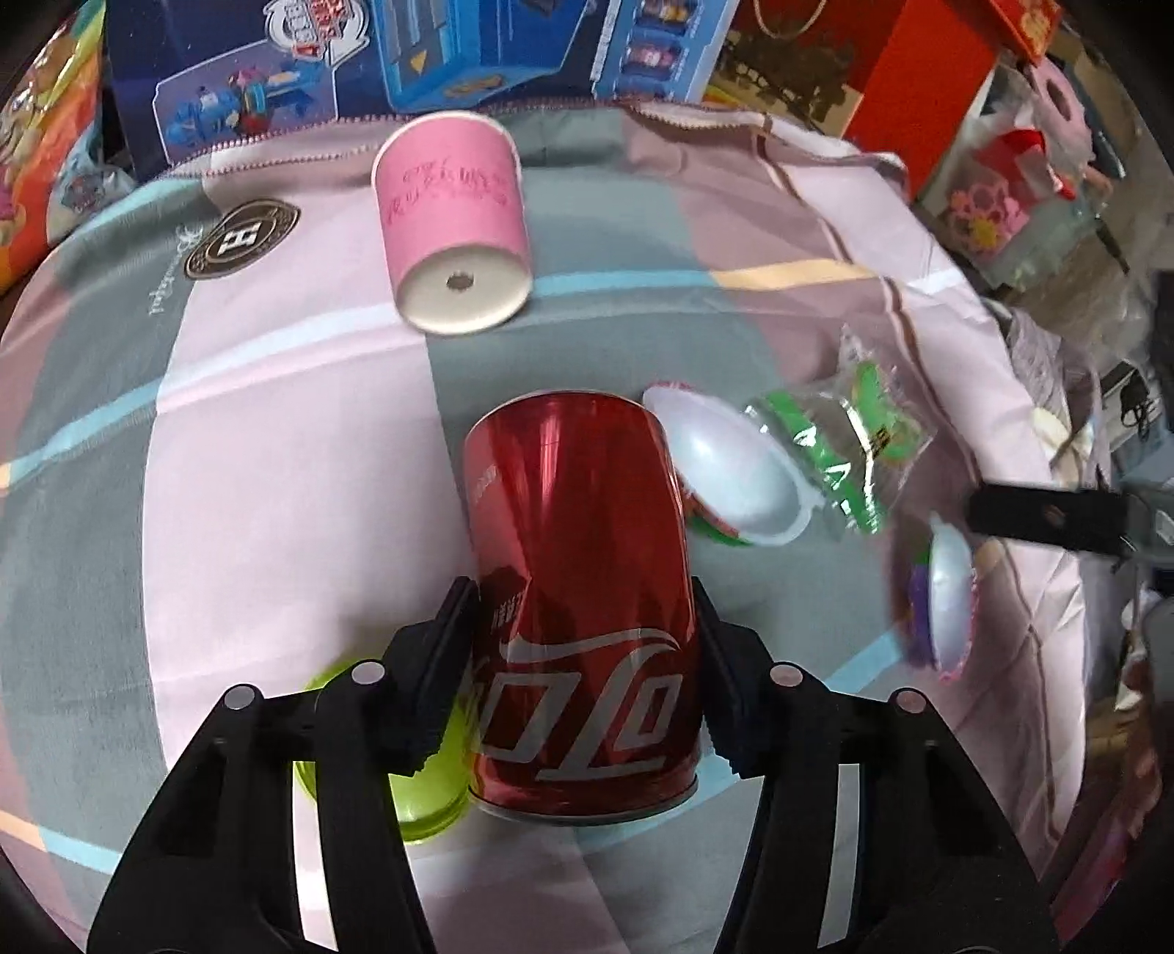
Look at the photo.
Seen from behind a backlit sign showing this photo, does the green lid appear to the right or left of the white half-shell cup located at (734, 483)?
Right.

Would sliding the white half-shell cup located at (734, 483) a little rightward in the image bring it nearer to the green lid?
No.

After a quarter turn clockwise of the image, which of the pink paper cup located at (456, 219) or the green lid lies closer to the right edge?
The pink paper cup.

